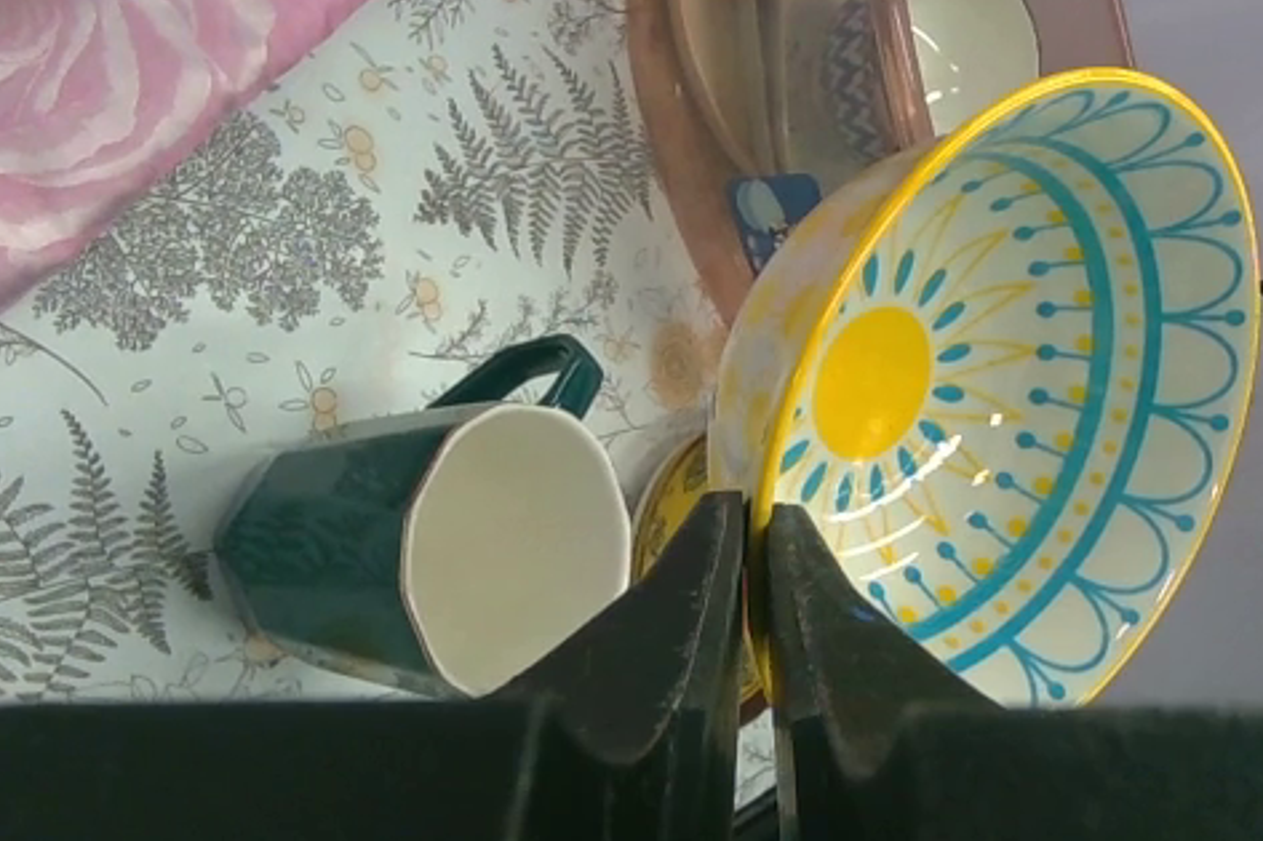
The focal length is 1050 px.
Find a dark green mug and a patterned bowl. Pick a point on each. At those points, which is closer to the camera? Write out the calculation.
Dark green mug: pixel (313, 540), depth ~ 27.9 cm
Patterned bowl: pixel (989, 361), depth ~ 21.2 cm
Comparison: 21.2 < 27.9
Closer: patterned bowl
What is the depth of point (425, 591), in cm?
25.8
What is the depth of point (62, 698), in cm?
28.9
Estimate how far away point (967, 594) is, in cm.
20.8
